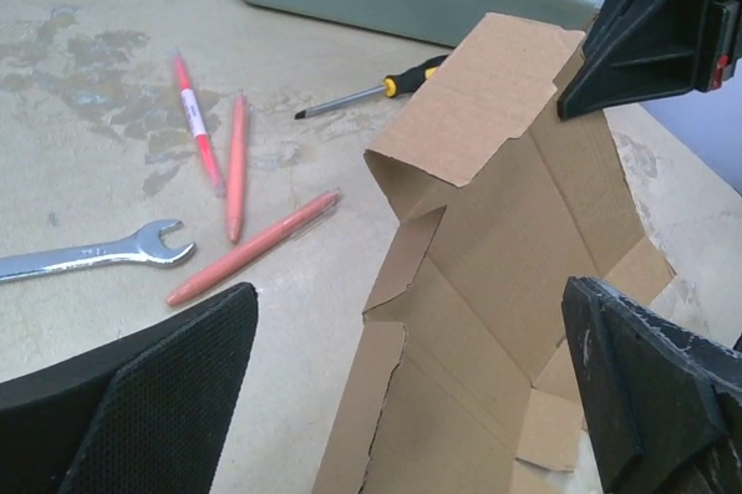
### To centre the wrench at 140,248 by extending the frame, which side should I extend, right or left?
Left.

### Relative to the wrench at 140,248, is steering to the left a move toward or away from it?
Toward.

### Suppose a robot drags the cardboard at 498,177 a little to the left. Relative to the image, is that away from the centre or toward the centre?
Toward the centre.

